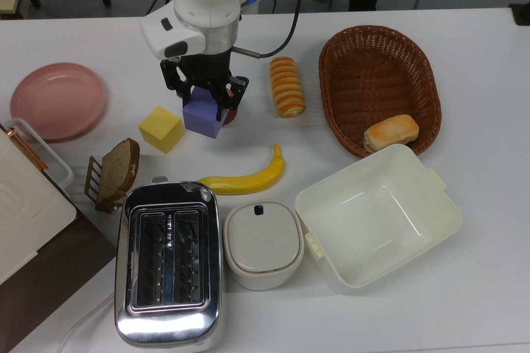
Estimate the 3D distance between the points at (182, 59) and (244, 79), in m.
0.100
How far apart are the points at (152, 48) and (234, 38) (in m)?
0.113
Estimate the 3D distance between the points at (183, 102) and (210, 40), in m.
0.193
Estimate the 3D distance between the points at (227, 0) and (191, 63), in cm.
12.3
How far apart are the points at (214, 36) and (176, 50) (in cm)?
5.3
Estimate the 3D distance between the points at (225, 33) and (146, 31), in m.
0.103
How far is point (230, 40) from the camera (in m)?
0.597
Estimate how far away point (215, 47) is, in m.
0.591
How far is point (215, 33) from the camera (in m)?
0.570
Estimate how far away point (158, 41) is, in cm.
56.4
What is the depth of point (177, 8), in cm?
56.7
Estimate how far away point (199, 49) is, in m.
0.588
